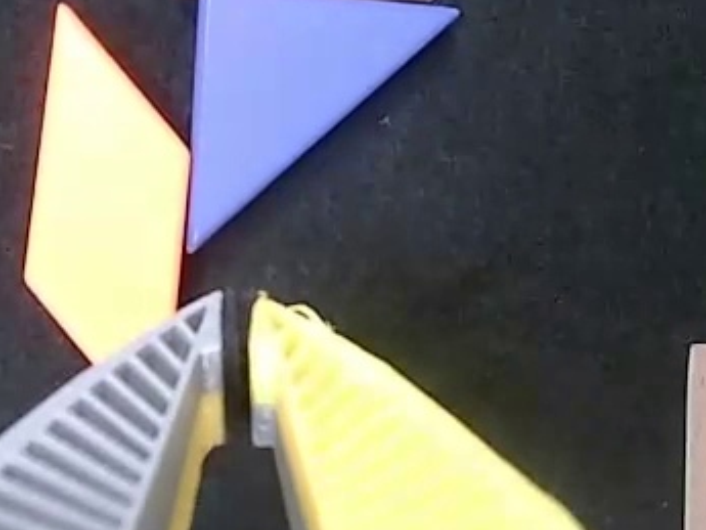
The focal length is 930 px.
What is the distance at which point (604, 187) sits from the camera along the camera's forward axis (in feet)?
0.59

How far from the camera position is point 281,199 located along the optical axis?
6.58 inches

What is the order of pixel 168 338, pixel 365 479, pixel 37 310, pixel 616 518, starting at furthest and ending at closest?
pixel 616 518
pixel 37 310
pixel 168 338
pixel 365 479

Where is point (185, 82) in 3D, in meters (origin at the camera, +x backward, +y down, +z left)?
(-0.165, -0.033, 0.030)

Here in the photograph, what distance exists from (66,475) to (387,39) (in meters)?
0.10

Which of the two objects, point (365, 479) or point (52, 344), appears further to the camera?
point (52, 344)

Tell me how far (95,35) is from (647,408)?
0.400 feet

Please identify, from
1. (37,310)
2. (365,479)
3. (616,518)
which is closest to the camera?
(365,479)

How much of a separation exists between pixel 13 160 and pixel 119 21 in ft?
0.10

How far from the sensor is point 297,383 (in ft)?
0.39

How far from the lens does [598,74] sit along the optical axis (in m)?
0.18

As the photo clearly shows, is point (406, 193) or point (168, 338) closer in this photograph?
point (168, 338)

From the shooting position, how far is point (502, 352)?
17.5 cm

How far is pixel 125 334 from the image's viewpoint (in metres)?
0.16

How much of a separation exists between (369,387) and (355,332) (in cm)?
5.4

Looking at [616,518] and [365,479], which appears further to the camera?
[616,518]

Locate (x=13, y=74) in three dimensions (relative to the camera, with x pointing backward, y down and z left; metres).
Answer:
(-0.158, -0.033, 0.060)

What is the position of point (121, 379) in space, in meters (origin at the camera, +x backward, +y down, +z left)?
(-0.113, 0.014, 0.028)

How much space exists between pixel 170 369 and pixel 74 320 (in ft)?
0.15

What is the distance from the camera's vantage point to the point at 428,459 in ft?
0.33

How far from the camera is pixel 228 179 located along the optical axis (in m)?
0.16

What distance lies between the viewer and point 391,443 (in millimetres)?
105

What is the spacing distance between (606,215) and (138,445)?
11.0 cm
